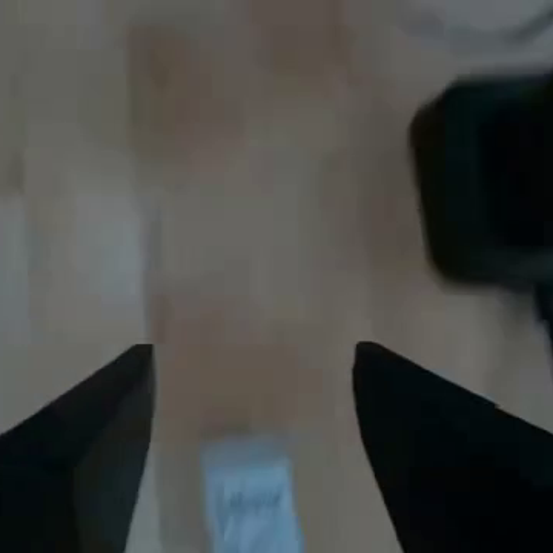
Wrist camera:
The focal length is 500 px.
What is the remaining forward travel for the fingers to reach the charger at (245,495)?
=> 2.2cm or so.
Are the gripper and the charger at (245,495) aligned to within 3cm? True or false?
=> false
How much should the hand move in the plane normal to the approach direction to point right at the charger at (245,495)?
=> Go 0.2cm to the right and 5.9cm down.
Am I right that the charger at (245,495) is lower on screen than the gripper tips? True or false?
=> True.
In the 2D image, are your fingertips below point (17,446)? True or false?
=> False.
